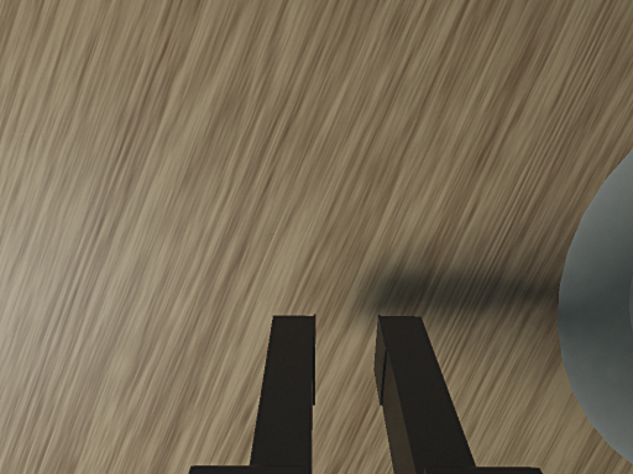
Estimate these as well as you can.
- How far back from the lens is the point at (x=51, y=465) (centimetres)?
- 18.2 centimetres
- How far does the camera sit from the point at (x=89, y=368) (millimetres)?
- 177 millimetres
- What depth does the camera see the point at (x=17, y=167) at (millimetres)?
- 166 millimetres
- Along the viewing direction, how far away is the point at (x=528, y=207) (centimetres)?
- 16.9 centimetres
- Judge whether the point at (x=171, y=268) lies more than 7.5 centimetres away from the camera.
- yes
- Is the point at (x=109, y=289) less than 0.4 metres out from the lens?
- yes
